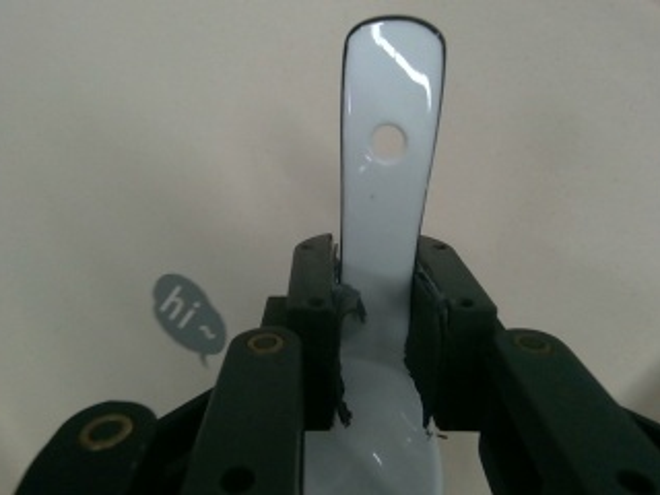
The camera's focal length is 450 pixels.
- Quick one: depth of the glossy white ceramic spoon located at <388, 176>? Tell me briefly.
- Depth: 0.084 meters.
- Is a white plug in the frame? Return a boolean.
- False
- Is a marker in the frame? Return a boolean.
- False
